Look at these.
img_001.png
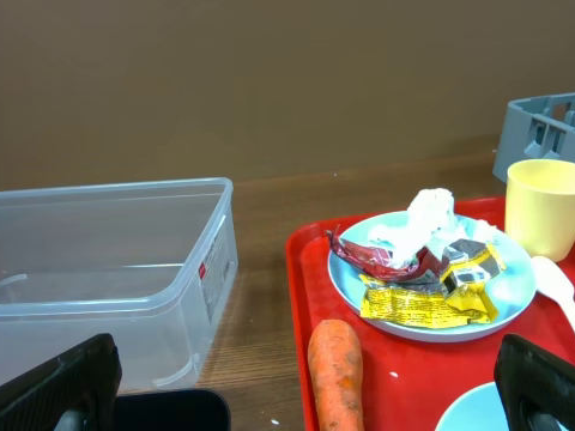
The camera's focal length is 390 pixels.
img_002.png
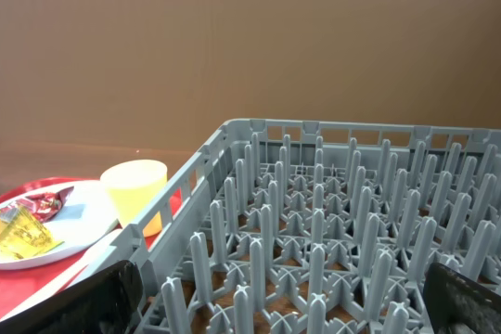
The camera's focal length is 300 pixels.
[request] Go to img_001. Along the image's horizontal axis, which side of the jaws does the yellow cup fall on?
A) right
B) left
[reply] A
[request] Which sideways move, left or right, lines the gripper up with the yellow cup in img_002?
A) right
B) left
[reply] B
